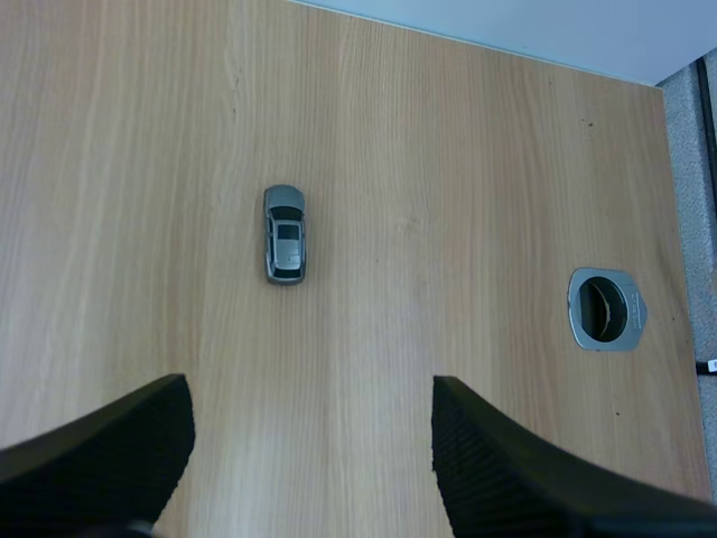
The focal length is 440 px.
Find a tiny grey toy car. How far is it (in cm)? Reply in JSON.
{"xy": [285, 232], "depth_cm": 27.7}
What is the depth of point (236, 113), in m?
0.302
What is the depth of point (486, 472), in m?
0.078
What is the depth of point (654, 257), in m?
0.392
